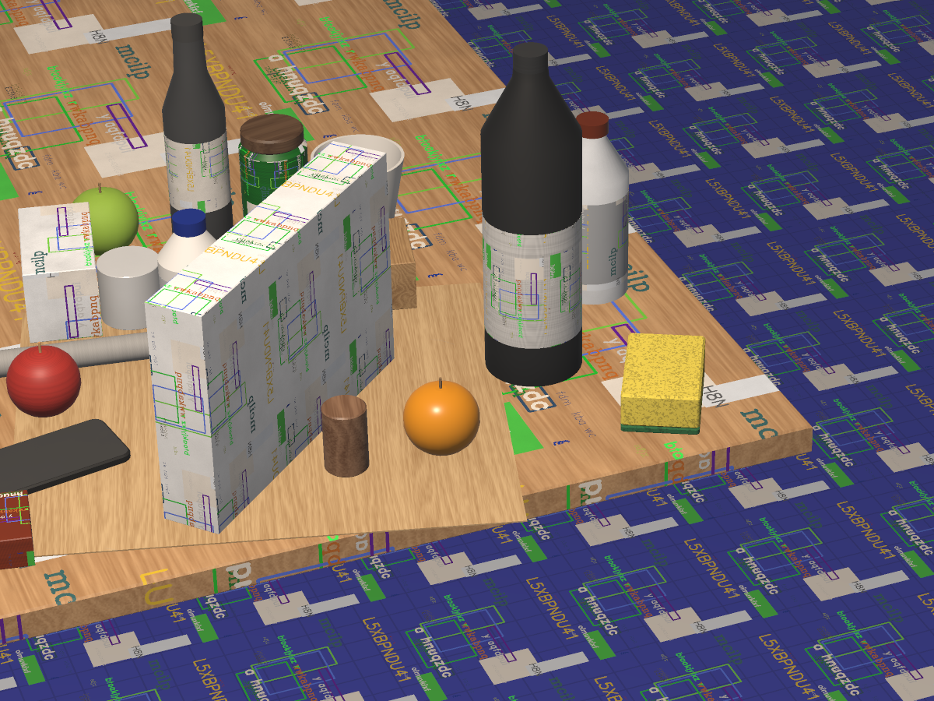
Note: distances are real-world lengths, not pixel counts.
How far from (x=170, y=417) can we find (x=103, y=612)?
167 mm

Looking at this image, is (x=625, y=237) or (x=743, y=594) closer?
(x=625, y=237)

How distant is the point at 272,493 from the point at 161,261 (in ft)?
0.90

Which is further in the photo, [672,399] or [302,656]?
[302,656]

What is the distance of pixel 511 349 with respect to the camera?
2582mm

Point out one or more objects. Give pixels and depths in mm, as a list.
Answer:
- bottle [531,228]: 2512 mm

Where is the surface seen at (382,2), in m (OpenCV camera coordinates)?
(-0.096, -0.394, 3.300)

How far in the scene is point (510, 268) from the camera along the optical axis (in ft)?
8.33

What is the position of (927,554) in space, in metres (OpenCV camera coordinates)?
(0.617, 0.274, 3.896)

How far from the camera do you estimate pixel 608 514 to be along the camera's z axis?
3992 millimetres

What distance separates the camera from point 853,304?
14.626ft

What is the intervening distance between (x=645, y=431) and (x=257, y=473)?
1.127 feet

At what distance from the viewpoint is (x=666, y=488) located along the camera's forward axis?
4043 mm

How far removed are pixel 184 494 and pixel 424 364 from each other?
12.46 inches

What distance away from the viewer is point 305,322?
246.5cm

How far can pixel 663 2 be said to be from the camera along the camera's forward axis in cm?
540.2

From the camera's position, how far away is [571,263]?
2.55 meters

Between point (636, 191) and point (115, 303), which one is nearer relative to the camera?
point (115, 303)
